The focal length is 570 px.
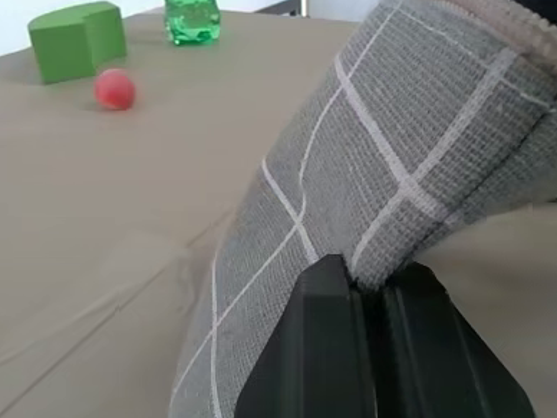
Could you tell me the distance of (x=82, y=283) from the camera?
0.258 metres

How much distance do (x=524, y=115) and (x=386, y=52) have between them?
42 mm

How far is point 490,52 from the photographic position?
7.4 centimetres

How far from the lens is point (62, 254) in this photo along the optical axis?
0.915 ft

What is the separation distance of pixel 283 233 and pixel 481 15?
0.216 feet

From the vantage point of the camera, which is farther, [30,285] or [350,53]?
[30,285]

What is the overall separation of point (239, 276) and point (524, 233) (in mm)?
182

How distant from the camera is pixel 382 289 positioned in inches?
3.24

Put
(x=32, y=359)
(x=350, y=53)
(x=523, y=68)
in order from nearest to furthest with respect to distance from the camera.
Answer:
(x=523, y=68)
(x=350, y=53)
(x=32, y=359)

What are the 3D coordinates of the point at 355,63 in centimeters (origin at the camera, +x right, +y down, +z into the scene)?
(1.6, -3.1, 12.1)

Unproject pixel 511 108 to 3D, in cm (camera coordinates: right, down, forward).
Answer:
(2.9, -1.3, 7.0)

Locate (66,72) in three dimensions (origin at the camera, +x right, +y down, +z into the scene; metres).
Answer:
(-0.199, -0.129, 0.546)

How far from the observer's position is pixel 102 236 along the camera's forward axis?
0.292 m

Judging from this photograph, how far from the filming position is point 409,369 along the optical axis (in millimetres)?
65

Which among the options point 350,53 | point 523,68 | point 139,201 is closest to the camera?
point 523,68

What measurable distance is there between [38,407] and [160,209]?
0.453 feet

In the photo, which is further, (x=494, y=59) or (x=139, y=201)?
(x=139, y=201)

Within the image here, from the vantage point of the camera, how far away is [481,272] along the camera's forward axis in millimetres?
243

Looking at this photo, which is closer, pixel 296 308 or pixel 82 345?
pixel 296 308

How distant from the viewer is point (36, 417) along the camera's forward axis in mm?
193

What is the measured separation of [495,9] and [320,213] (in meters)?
0.050

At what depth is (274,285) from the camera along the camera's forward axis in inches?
4.79

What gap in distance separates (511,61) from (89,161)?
34.3 cm
